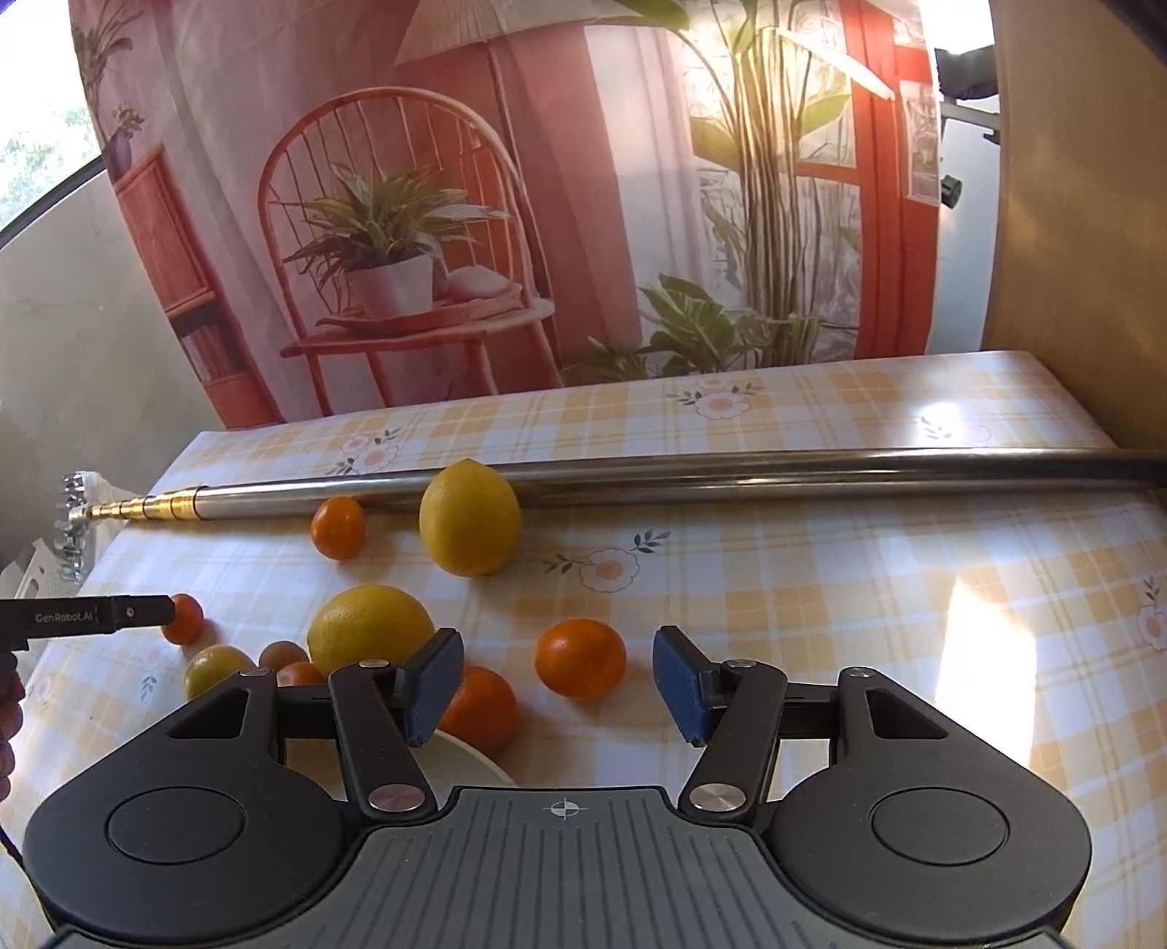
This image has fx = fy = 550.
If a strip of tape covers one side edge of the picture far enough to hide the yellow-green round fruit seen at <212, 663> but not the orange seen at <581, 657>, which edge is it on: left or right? Left
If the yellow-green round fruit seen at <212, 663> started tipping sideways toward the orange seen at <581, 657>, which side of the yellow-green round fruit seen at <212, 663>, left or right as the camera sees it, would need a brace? Right
